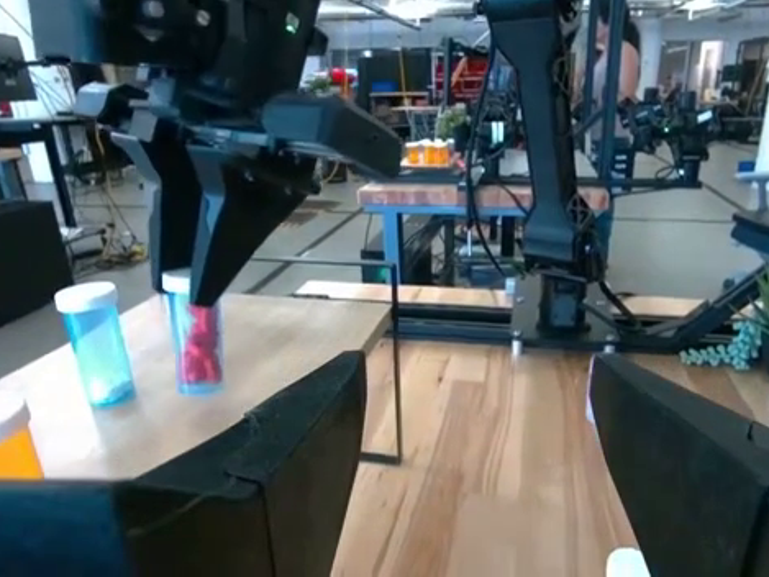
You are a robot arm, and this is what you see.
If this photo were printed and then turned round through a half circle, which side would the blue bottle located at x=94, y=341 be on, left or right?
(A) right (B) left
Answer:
A
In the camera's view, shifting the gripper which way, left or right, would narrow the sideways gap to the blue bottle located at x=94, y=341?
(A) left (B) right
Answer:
A
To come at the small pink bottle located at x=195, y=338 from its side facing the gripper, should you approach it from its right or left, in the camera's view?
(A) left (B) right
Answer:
B
